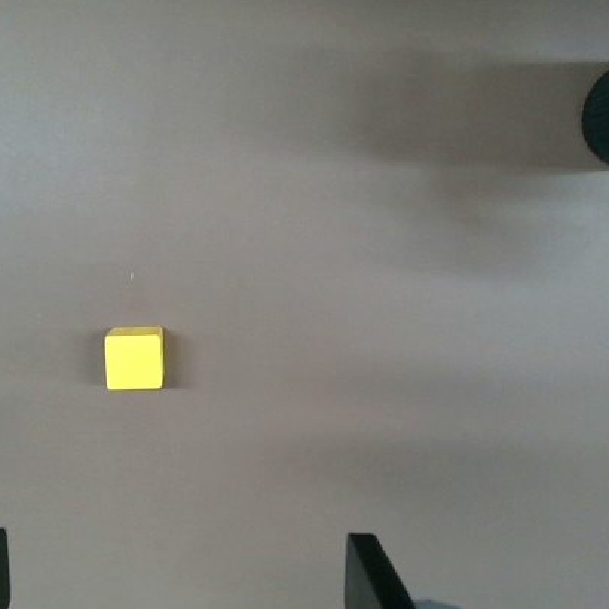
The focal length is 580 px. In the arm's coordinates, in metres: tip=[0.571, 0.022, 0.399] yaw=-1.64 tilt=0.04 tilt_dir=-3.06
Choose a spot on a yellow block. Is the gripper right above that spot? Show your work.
Yellow block: at (132, 346)
Spot straight below the gripper: (203, 335)
Gap right in the picture ≈ -0.062 m
Gap up in the picture ≈ -0.001 m
Picture right, in the arm's axes = (cos(yaw), sin(yaw)) = (cos(-1.64), sin(-1.64)) = (-0.069, -0.998)
Picture up, in the arm's axes = (-sin(yaw), cos(yaw)) = (0.998, -0.069)
Move = gap right × picture right + gap up × picture up = -0.062 × (-0.069, -0.998) + (-0.001) × (0.998, -0.069) = (0.003, 0.062) m
Goal = tip + move = (0.571, 0.022) + (0.003, 0.062) = (0.574, 0.084) m
Distance to move = √(0.003² + 0.062²) = 0.062 m
Lined up (within 0.02 m)? 0.062 ≥ 0.02, so no
